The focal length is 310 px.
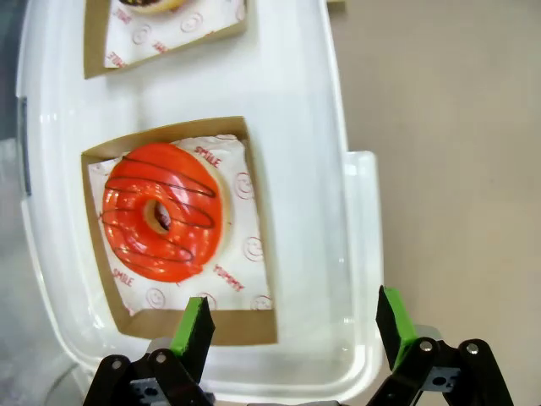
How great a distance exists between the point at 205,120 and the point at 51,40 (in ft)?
0.752

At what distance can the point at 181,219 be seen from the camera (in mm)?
182

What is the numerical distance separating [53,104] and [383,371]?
38.3cm

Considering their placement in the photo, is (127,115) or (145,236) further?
(127,115)

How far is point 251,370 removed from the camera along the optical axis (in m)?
0.224

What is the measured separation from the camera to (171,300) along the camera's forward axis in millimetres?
232

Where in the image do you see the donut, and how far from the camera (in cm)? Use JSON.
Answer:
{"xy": [162, 212], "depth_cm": 20.0}

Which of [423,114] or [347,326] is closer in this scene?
[423,114]

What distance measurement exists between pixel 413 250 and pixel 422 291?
33 millimetres

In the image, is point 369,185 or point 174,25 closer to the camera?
point 369,185

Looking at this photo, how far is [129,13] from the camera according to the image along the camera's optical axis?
0.657ft

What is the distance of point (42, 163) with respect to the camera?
9.46 inches

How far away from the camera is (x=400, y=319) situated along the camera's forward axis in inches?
4.23

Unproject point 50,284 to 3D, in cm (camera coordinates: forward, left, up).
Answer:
(24.7, 22.3, -7.8)

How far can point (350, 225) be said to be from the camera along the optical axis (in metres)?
0.180

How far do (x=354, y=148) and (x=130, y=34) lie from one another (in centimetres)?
19.9

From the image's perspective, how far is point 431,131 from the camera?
0.184 m

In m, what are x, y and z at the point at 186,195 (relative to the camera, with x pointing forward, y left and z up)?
(0.180, 0.051, 0.007)
